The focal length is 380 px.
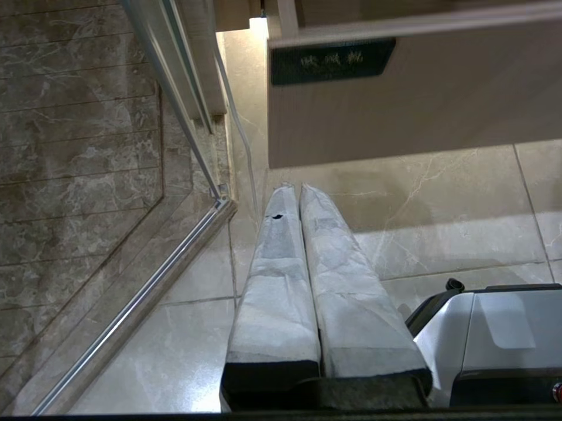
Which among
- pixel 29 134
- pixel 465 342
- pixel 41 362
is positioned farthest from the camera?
pixel 29 134

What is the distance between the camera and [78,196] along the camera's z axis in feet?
2.248

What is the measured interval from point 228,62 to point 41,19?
1.369 feet

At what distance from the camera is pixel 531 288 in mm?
454

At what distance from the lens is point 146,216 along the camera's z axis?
68.5 centimetres

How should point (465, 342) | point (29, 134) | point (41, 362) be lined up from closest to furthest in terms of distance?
1. point (465, 342)
2. point (41, 362)
3. point (29, 134)

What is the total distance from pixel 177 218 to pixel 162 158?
0.432 feet

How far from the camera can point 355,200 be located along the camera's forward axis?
71.8 centimetres

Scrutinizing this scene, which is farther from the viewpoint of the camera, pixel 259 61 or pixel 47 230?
pixel 259 61

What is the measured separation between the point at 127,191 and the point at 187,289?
21.6 cm

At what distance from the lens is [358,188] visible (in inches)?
28.50

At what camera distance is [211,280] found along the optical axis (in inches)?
26.42

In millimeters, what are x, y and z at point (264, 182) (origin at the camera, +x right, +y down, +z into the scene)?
(-33, -53, 723)

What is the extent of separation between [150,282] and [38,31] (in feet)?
1.979

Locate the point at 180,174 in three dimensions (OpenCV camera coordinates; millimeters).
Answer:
(-194, -69, 715)

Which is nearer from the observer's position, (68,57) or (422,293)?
(422,293)

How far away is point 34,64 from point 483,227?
947 millimetres

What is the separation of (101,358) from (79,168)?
349 mm

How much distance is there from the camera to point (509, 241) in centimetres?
70.8

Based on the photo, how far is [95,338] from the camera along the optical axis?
1.981 feet

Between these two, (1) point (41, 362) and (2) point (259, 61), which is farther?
(2) point (259, 61)

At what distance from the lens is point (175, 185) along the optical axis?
708mm

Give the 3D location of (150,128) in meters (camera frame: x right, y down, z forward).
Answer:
(-0.259, -0.162, 0.737)
